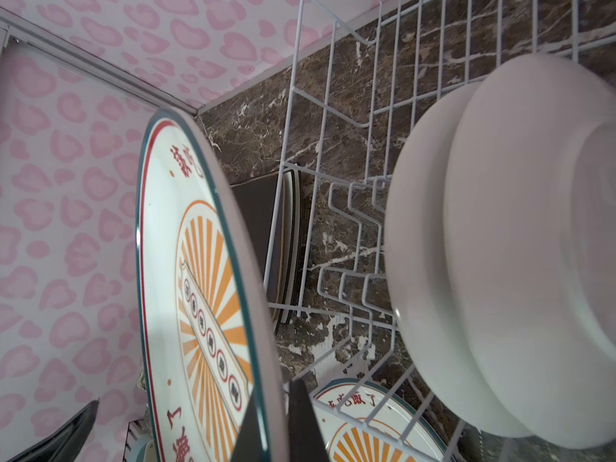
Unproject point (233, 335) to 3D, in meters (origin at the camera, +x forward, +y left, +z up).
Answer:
(0.120, 0.030, -0.038)

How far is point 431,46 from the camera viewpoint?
1.208 ft

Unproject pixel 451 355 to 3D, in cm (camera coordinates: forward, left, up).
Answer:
(15.8, -6.8, -5.6)

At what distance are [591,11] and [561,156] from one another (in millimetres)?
228

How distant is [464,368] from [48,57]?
32.71 inches

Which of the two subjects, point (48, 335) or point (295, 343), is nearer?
point (295, 343)

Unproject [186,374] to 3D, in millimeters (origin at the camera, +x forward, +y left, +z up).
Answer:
(180, 73, -81)

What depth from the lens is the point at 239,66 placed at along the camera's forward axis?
0.61 metres

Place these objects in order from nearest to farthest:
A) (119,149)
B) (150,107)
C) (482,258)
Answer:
(482,258), (119,149), (150,107)

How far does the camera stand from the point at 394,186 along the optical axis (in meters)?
0.17

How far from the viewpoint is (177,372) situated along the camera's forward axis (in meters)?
0.19

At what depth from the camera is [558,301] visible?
0.473ft

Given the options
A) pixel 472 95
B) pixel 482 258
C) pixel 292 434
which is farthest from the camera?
pixel 472 95

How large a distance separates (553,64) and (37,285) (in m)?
0.80

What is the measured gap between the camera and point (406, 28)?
39.4 centimetres

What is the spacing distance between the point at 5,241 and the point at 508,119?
30.33 inches

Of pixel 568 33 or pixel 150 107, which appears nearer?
pixel 568 33

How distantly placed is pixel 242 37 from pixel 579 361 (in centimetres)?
58.6

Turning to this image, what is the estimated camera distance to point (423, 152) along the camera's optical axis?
0.539 feet

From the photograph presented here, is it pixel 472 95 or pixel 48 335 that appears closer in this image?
pixel 472 95

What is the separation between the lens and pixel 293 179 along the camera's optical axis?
1.422ft

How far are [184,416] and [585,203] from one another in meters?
0.23

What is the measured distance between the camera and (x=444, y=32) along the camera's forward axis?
36.1cm
